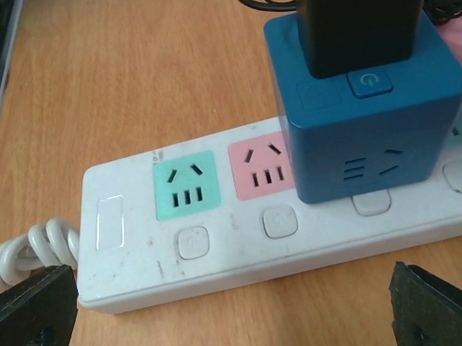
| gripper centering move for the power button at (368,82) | 2 in right, 2 in up |
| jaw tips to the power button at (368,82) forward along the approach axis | 2 in |
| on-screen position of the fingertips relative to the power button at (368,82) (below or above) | below |
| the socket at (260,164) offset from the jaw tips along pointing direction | 4 in |
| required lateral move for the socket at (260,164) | right |
